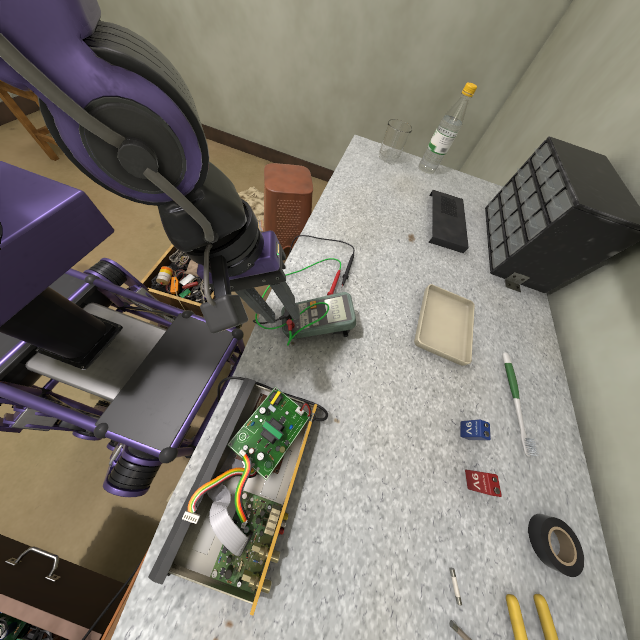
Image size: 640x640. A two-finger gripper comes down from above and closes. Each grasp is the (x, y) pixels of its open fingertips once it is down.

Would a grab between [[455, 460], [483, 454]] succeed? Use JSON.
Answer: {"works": false, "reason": "misses"}

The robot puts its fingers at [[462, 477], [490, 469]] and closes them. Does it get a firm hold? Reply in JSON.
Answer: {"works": true}

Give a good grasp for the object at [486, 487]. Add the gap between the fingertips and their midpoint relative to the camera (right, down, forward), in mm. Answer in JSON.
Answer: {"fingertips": [[461, 466], [496, 497]], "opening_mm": 60, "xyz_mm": [238, 242, 338]}

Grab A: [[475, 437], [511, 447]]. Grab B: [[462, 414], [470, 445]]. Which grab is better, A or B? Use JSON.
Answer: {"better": "B", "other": "finger_hits_object"}

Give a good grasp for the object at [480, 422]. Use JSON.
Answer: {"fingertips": [[462, 407], [480, 454]]}

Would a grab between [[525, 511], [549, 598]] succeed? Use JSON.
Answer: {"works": false, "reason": "slips"}

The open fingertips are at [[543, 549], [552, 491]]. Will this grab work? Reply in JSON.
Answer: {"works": false, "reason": "finger_hits_object"}

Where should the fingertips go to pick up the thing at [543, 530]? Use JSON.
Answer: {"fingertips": [[546, 506], [557, 581]]}

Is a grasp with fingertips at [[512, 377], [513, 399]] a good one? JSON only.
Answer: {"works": false, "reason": "too_narrow"}

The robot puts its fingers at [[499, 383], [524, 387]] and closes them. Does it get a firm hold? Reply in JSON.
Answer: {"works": true}

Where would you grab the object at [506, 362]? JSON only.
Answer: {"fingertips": [[497, 384], [528, 393]]}

